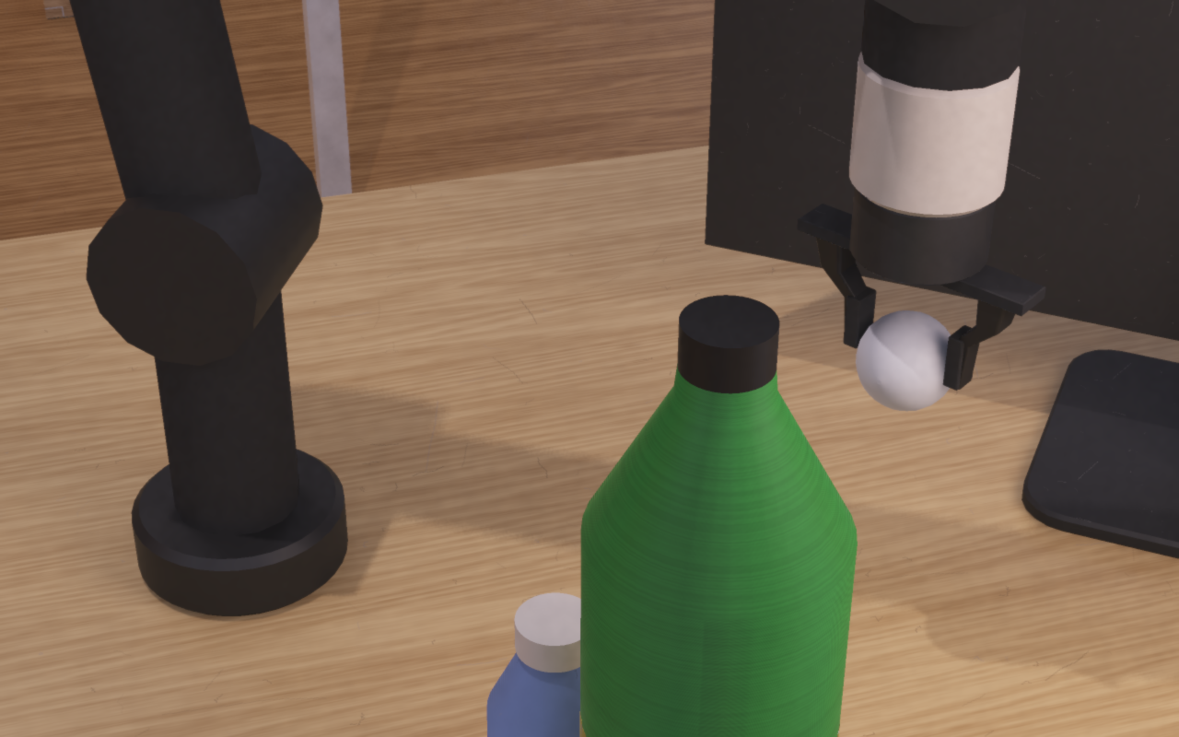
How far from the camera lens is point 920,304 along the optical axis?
3.930ft

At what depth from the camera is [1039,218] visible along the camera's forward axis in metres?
1.02

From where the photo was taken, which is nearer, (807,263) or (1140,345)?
(807,263)

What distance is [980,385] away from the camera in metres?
1.12

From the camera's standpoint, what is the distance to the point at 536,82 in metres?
3.26

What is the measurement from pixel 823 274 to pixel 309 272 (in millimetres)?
316

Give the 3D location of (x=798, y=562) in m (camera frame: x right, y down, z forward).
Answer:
(0.063, 0.059, 0.605)

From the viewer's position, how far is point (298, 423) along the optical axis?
1092 millimetres

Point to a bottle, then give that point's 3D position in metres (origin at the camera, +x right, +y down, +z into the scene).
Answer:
(717, 555), at (0.038, 0.056, 0.599)

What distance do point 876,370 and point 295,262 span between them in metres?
0.27

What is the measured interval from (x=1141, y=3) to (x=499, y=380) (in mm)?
404

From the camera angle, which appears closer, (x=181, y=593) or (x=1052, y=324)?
(x=181, y=593)

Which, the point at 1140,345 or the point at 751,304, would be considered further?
the point at 1140,345

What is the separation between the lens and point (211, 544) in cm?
94.6

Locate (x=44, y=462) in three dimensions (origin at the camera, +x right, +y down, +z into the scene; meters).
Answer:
(-0.289, 0.050, 1.061)

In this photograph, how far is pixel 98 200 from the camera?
2921 mm

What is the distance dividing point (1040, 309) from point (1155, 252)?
6.9 cm

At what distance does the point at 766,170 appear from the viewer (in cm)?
106.5
